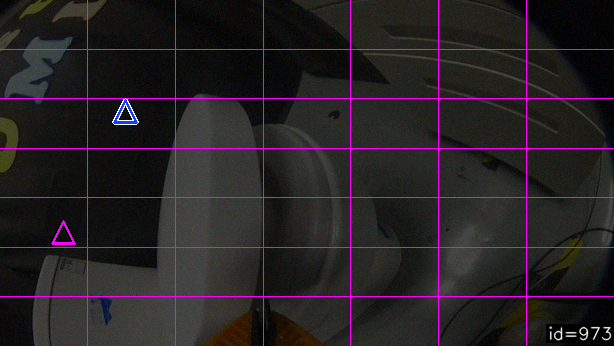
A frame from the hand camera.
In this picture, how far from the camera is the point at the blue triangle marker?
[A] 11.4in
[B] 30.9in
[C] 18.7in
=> [B] 30.9in
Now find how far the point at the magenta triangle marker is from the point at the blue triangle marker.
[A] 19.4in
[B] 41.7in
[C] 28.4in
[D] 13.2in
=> [C] 28.4in
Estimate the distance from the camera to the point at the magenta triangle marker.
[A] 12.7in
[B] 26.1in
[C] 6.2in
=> [B] 26.1in
